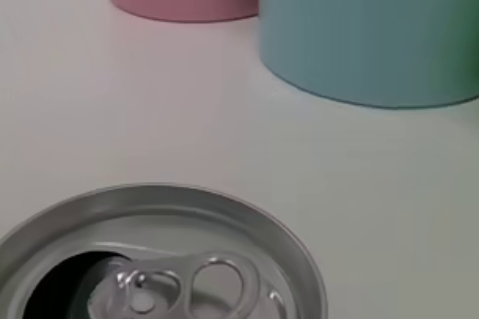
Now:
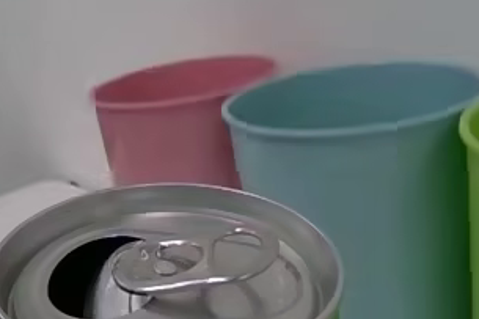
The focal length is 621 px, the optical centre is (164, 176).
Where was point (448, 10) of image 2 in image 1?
out of view
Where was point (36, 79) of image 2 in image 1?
out of view
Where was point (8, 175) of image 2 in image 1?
out of view
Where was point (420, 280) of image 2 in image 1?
out of view
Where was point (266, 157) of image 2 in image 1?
out of view
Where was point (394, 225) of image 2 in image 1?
out of view
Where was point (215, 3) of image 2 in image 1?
out of view
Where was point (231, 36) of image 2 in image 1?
out of view
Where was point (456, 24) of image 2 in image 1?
out of view
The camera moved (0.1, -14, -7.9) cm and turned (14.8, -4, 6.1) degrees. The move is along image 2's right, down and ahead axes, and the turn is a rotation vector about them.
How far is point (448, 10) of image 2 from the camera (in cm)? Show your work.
Match in image 1: out of view, so can't triangulate
Depth ≈ 42.5 cm
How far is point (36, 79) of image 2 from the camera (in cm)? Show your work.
Match in image 1: out of view, so can't triangulate
Depth ≈ 93.3 cm
